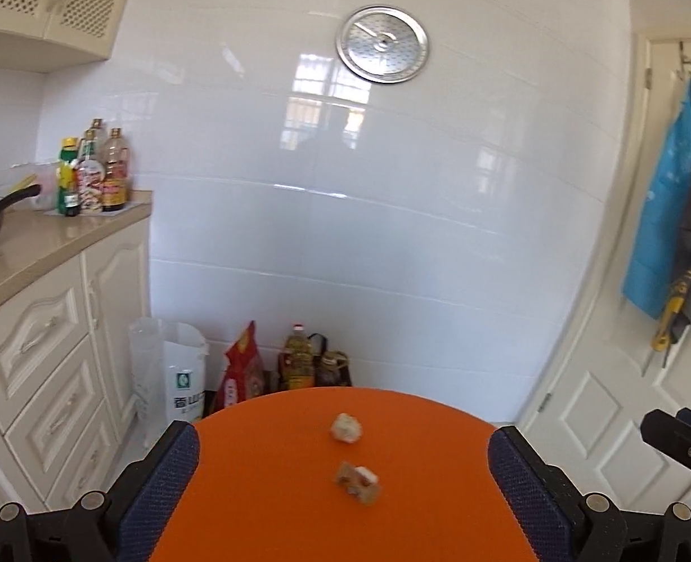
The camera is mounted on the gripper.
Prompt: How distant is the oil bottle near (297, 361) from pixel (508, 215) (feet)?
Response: 3.8 ft

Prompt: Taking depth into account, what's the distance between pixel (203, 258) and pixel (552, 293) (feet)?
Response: 5.7 ft

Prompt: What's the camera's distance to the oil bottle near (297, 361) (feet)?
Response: 4.8 ft

